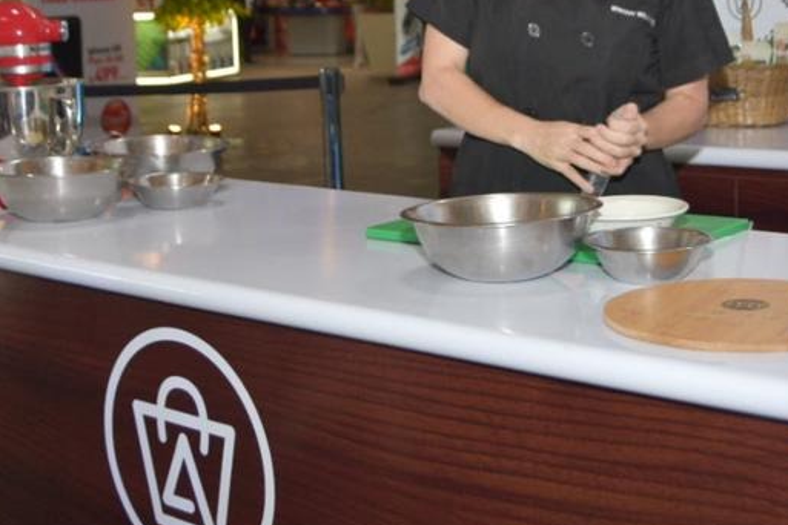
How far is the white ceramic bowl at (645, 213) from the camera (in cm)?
218.2
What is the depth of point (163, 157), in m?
2.764
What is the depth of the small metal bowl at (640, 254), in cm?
187.5
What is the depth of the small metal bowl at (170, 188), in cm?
257.6
